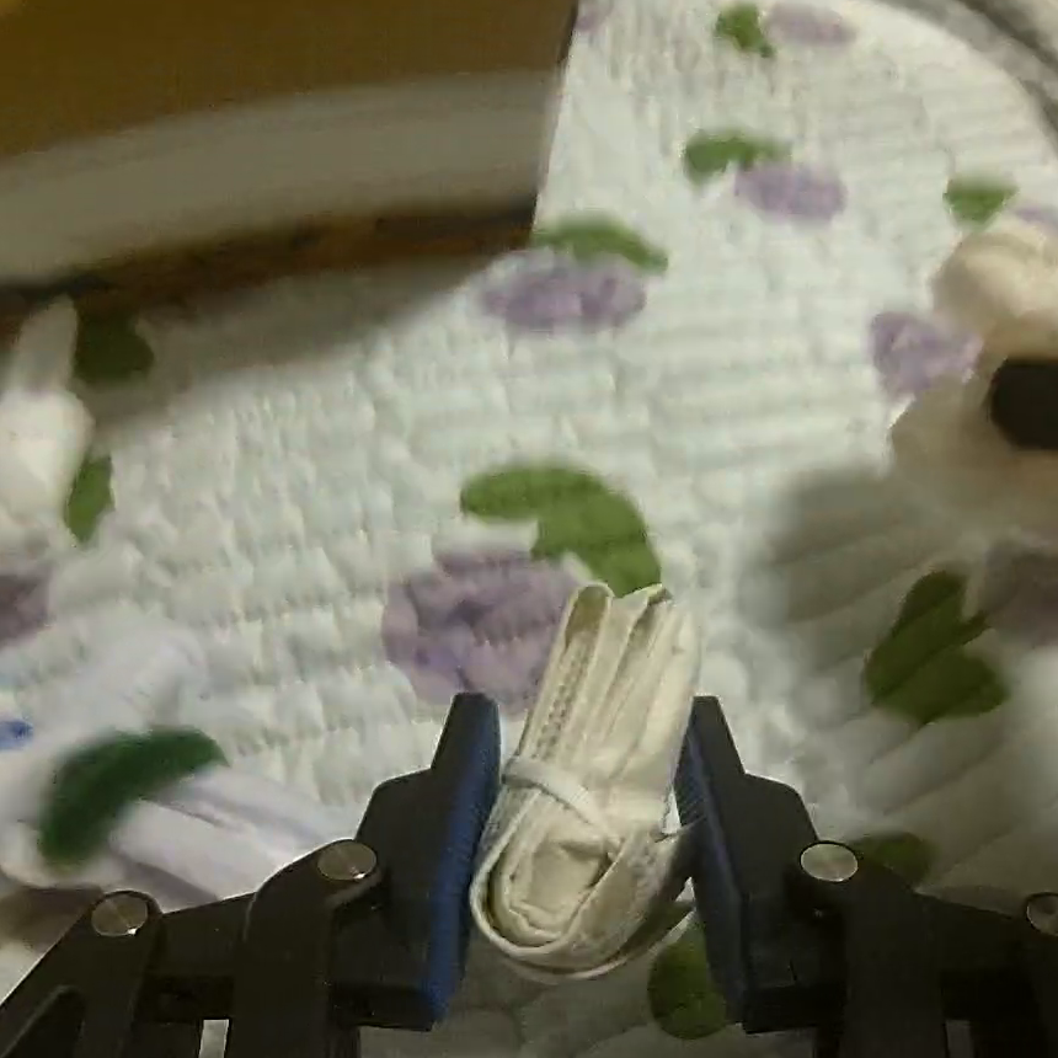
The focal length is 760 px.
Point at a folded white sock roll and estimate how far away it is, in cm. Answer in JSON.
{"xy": [600, 685], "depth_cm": 10.0}
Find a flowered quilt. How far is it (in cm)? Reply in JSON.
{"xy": [711, 389], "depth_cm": 19.9}
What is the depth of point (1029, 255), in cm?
12.7
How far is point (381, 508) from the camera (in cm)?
16.7
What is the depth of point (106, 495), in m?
0.165
